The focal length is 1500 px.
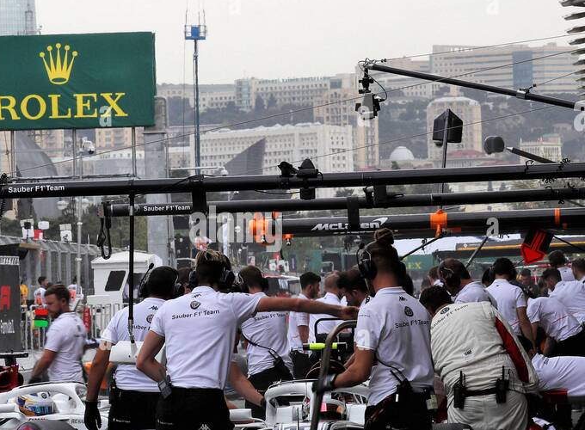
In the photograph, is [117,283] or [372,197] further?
[117,283]

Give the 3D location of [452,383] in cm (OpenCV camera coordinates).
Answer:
(96, 101, 903)

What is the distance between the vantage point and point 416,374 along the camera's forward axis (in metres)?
8.04

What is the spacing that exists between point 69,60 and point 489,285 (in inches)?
976

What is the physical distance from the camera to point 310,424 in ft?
26.8

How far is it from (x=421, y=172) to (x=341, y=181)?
634 millimetres

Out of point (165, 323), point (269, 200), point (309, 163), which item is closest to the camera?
point (165, 323)

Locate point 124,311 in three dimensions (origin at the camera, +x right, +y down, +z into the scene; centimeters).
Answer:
(-120, 69, 1066)

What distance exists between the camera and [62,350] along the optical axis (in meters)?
13.0

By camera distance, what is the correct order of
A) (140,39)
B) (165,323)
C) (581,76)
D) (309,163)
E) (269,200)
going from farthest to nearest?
(140,39) > (581,76) > (269,200) > (309,163) > (165,323)

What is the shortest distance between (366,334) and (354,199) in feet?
14.5

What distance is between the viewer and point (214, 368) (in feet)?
26.4

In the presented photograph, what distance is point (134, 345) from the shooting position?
30.8 feet

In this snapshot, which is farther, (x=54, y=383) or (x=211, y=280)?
(x=54, y=383)

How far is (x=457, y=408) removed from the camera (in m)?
9.00

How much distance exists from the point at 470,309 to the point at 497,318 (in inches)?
7.3

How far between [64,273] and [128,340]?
131 ft

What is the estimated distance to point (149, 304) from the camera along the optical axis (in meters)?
9.85

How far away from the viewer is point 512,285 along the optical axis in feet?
49.3

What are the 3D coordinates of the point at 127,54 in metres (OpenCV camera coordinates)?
(-4.39, -4.27, 39.98)

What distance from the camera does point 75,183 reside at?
10.8 m

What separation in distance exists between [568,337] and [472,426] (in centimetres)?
822

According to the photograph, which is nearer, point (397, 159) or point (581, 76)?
point (397, 159)
